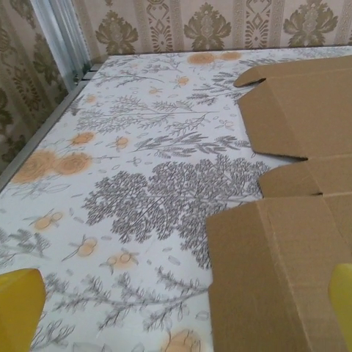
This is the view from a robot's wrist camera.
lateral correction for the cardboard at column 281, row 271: Right
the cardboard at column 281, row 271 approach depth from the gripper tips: 4.6 centimeters
